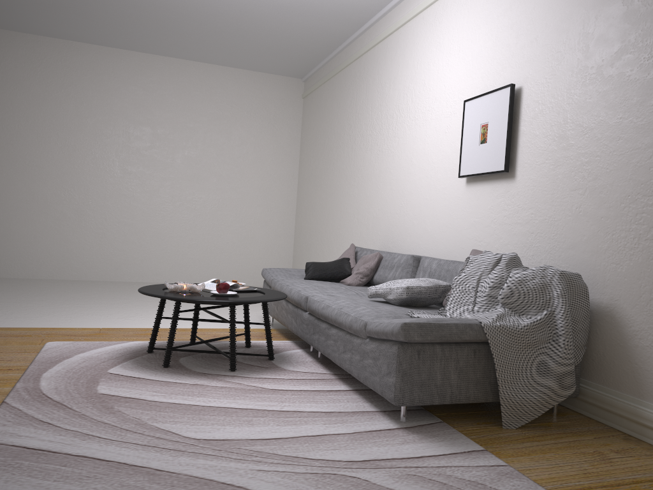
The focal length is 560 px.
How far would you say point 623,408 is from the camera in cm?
273

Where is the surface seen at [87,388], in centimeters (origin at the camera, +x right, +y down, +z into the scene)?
(-131, 72, 284)

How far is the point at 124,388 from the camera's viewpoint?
2.88 meters

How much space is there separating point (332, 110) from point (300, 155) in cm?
149

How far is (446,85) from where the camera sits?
4.60 metres

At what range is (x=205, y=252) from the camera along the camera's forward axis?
8.31 metres

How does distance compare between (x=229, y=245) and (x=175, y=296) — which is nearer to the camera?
(x=175, y=296)

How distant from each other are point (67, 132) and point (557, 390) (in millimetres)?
7209

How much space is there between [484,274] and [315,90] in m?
5.72

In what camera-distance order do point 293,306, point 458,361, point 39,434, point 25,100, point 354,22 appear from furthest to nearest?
point 25,100 → point 354,22 → point 293,306 → point 458,361 → point 39,434

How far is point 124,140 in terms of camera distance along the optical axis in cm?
786

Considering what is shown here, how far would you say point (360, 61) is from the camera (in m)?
6.48

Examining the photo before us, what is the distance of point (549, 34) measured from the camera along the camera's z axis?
3449mm

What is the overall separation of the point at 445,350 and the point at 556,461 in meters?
0.65

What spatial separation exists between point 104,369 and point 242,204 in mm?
5439

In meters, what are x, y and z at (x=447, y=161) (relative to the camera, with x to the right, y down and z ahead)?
(0.78, -0.67, 4.51)

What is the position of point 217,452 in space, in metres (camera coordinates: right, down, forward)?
(-0.50, 0.79, 2.14)

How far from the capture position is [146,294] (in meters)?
3.35

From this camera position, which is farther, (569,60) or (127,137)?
(127,137)

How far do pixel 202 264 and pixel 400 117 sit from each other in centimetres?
421

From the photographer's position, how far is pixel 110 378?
304 centimetres

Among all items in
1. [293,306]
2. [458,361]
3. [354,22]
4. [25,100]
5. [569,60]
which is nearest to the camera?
[458,361]

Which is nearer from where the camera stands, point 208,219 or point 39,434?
point 39,434
